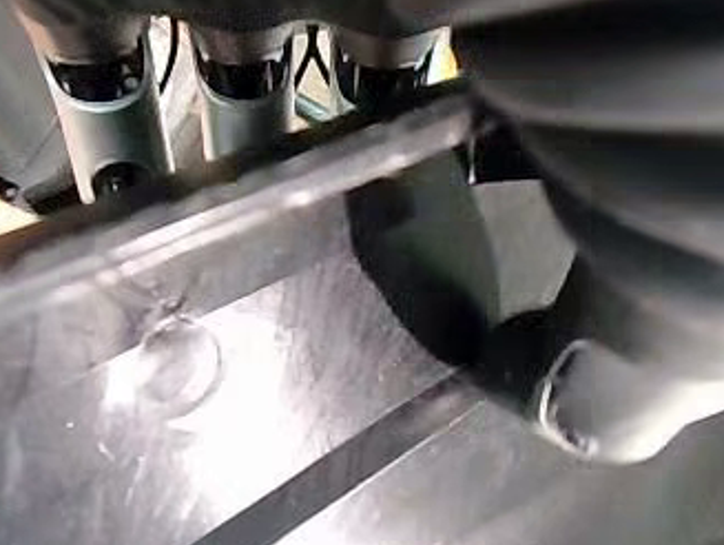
(1) Estimate depth: pixel (559, 182). Report lengths in meters. Leave out the unit.
Solution: 0.066
(2) How much depth separates pixel (687, 340) from pixel (69, 80) (meters)? Leave out the unit.
Solution: 0.021
(3) Depth estimate for pixel (432, 506), please. Report lengths in meters. Leave out the unit.
Solution: 0.107
